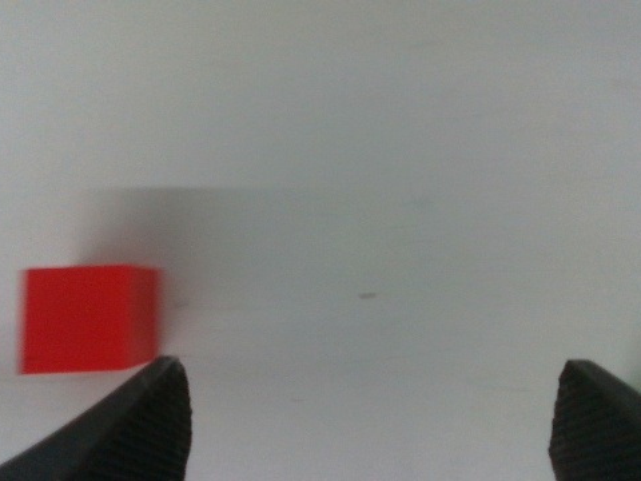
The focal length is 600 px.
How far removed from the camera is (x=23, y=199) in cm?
35.1

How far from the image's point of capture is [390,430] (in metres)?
0.34

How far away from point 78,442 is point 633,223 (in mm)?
338

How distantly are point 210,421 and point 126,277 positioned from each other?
105 millimetres

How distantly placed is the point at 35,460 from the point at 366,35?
32.5 cm

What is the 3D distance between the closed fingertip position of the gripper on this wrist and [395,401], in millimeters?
231

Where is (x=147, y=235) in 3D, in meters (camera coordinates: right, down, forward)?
(-0.100, -0.003, 0.352)

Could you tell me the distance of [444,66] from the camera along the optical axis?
0.36m

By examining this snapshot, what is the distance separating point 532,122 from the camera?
352 mm

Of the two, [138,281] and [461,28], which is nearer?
[138,281]

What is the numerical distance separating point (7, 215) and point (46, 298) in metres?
0.10

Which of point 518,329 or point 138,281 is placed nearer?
point 138,281

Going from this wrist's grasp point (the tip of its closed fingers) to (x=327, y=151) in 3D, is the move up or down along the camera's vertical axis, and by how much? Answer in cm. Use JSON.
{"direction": "up", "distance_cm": 8.4}

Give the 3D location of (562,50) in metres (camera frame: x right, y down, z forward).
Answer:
(0.144, -0.113, 0.356)

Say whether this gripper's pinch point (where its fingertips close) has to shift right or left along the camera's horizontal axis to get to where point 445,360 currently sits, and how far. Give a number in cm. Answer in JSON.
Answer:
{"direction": "right", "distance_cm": 6.1}

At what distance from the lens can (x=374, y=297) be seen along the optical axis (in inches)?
13.60

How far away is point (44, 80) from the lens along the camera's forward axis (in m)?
0.36

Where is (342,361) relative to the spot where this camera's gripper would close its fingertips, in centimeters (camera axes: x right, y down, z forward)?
(0.2, 3.7, 22.4)

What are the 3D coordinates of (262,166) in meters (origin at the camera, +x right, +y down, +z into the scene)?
(-0.034, -0.043, 0.355)

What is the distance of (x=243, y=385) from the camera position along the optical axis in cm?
34.3

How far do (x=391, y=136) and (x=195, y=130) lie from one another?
0.379 feet

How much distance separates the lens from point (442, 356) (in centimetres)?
34.1

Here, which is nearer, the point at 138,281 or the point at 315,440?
the point at 138,281

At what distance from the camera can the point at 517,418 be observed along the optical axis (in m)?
0.34

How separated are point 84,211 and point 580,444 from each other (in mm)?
311
